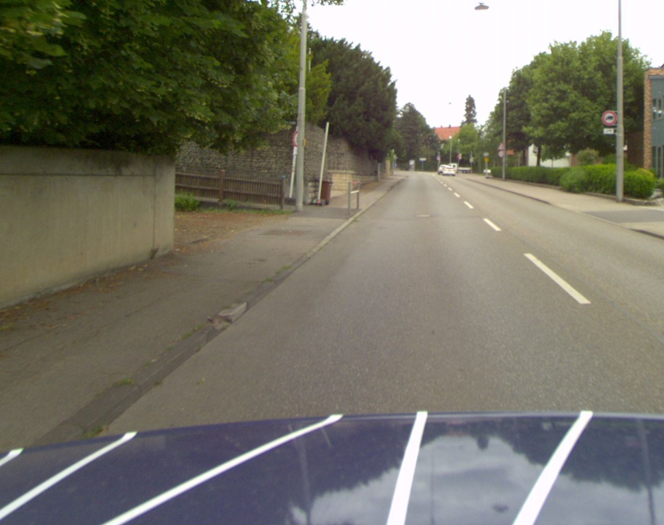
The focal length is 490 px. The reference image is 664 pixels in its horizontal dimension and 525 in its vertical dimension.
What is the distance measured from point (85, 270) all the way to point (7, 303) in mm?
1080

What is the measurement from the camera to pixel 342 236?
1176 centimetres

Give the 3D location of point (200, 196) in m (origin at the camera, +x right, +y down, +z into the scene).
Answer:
(-3.99, -2.15, 16.29)

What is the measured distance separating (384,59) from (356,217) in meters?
20.8

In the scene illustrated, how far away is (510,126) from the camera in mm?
43867

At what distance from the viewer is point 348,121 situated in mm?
26615

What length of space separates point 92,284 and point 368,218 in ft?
31.1

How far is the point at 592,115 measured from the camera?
29.0 metres

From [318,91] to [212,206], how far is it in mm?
5597

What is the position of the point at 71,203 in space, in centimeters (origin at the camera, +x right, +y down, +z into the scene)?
(-284, -72, 608)

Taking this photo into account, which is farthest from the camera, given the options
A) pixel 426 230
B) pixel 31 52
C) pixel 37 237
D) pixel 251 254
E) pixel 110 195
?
pixel 426 230

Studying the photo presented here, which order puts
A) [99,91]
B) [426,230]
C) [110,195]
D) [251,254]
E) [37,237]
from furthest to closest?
[426,230]
[251,254]
[110,195]
[37,237]
[99,91]

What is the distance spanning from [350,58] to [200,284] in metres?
24.0

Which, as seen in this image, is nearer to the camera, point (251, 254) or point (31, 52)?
point (31, 52)

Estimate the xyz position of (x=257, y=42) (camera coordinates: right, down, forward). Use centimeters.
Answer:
(-81, -244, 533)

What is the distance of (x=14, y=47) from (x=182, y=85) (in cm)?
223

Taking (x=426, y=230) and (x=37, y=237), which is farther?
(x=426, y=230)

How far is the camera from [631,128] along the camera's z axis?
1174 inches

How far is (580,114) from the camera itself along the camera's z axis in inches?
1133

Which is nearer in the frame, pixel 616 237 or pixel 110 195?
pixel 110 195

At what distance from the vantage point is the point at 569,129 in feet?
97.2

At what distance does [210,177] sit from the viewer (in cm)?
1601

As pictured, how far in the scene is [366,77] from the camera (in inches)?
1082
